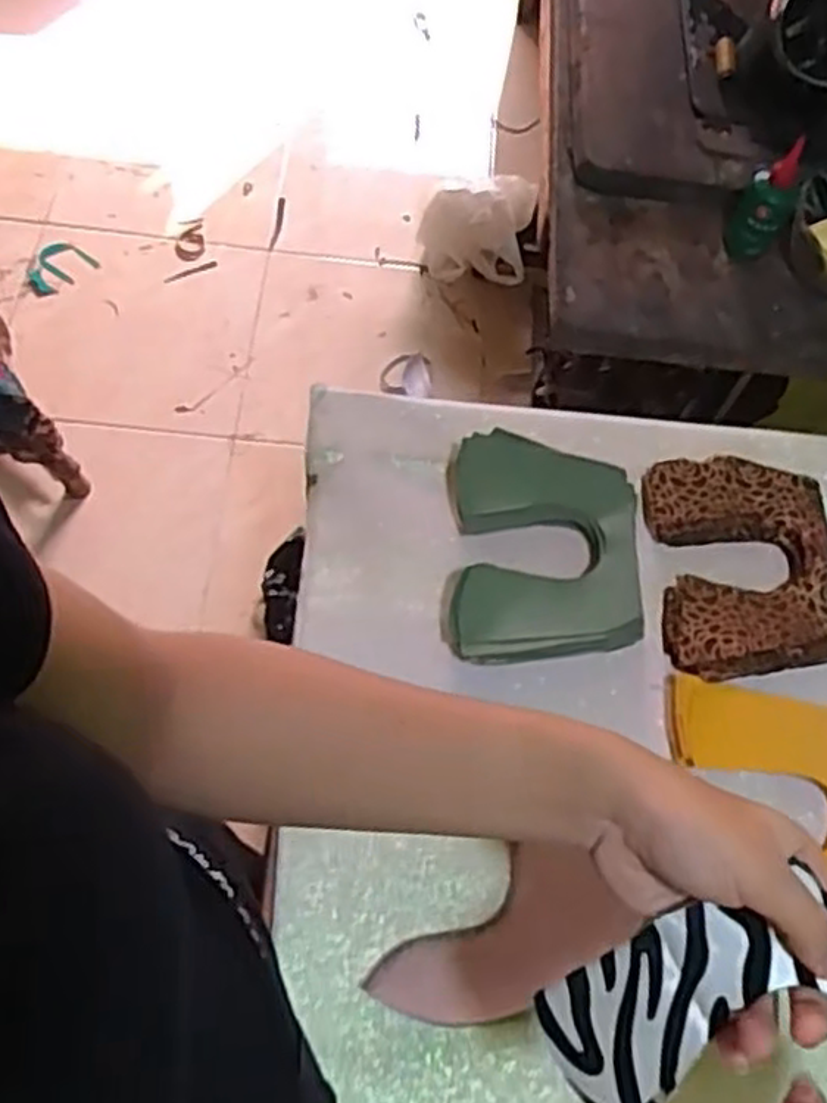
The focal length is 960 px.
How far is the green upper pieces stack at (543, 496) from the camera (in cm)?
65.9
